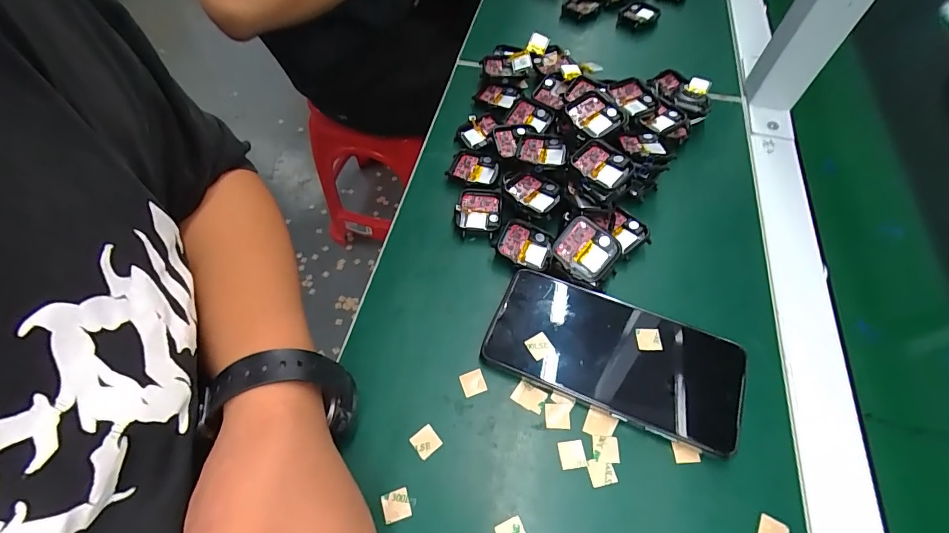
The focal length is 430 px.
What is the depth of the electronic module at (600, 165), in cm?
33.6
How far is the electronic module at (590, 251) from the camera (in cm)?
31.5
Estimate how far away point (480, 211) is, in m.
0.35
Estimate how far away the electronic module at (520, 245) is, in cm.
33.9
